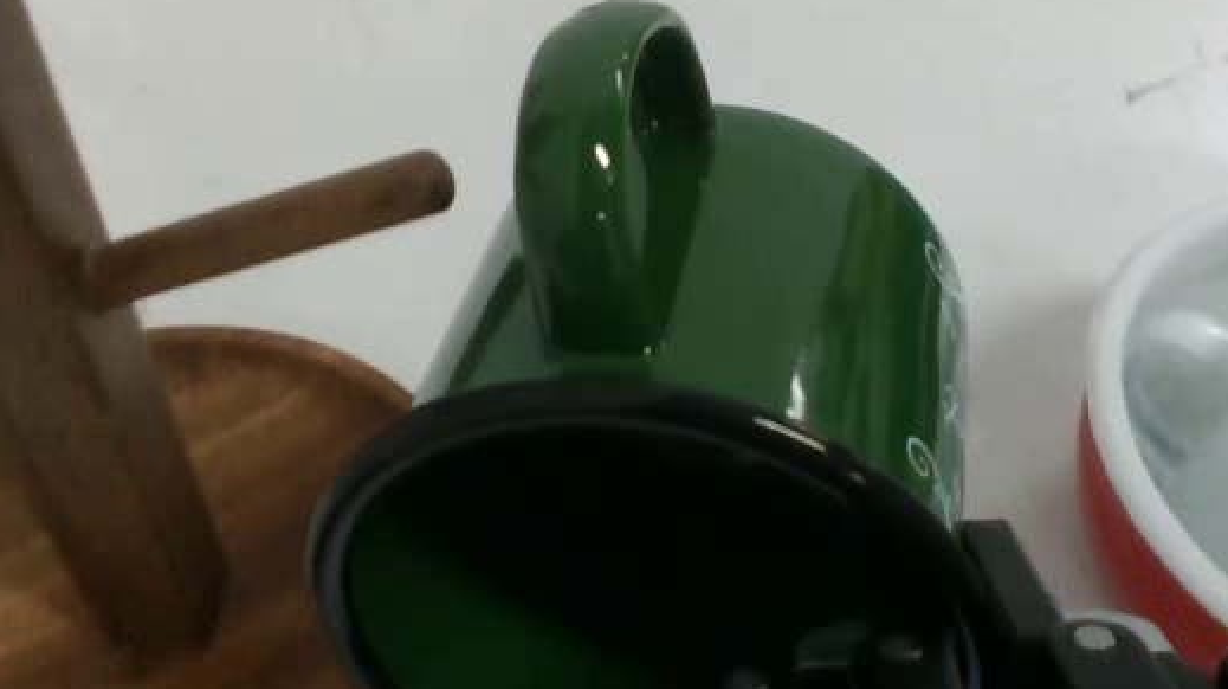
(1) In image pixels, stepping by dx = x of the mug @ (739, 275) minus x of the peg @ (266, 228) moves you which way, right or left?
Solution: Right
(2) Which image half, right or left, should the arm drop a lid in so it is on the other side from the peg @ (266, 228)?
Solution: Right
